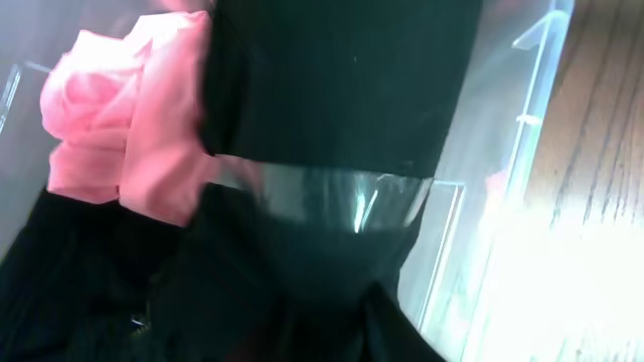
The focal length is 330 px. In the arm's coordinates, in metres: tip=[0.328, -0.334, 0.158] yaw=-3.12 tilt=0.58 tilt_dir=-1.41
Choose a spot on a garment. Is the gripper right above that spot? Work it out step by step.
Garment: at (119, 106)
Going straight down, the gripper lands at: (342, 248)
Gap right in the picture ≈ -0.135 m
Gap up in the picture ≈ 0.090 m
Picture right, in the arm's axes = (cos(yaw), sin(yaw)) = (cos(-3.12), sin(-3.12)) = (-1.000, -0.022)
Picture up, in the arm's axes = (-sin(yaw), cos(yaw)) = (0.022, -1.000)
Move = gap right · picture right + gap up · picture up = -0.135 · (-1.000, -0.022) + 0.090 · (0.022, -1.000) = (0.137, -0.087) m
Target = tip + move = (0.328, -0.334) + (0.137, -0.087) = (0.465, -0.421) m
Distance to move = √(0.137² + (-0.087)²) = 0.162 m
Lined up (within 0.02 m)? 0.162 ≥ 0.02, so no
